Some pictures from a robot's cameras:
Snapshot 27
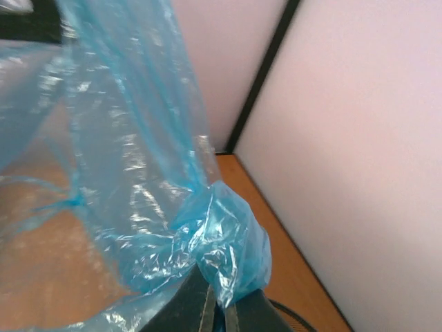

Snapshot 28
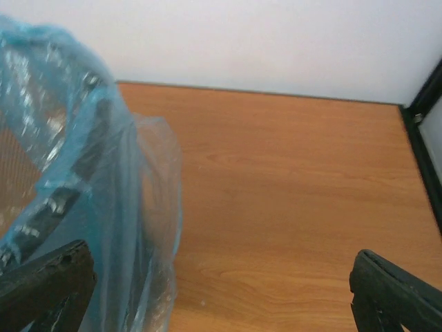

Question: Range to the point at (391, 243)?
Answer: 36.5 cm

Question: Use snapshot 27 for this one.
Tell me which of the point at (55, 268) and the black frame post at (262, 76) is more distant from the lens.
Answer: The black frame post at (262, 76)

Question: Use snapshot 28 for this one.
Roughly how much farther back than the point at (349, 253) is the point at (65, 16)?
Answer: 19.2 cm

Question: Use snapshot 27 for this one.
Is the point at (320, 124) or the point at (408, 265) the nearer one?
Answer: The point at (408, 265)

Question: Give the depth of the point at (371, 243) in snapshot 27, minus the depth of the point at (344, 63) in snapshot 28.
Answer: 8.3 cm

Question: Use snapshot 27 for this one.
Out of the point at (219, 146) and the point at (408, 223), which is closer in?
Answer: The point at (408, 223)

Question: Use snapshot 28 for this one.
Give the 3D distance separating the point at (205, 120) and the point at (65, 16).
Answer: 36.4 cm

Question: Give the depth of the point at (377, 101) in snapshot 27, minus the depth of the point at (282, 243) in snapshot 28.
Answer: 19.5 cm

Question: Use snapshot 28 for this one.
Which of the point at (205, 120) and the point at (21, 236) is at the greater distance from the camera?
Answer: The point at (205, 120)

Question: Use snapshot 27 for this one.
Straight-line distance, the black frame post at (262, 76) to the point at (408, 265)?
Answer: 63.1 cm

